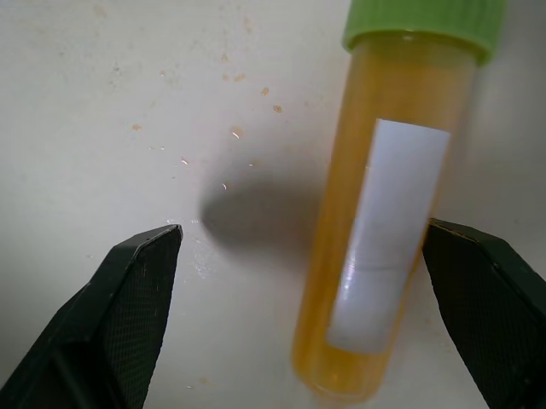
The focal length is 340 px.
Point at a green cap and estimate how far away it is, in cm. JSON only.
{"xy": [473, 21], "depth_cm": 6.9}
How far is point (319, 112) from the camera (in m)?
0.102
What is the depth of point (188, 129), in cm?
11.0
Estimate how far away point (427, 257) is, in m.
0.084
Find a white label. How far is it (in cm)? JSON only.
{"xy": [406, 157], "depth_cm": 7.4}
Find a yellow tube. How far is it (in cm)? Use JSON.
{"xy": [408, 77], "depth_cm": 7.2}
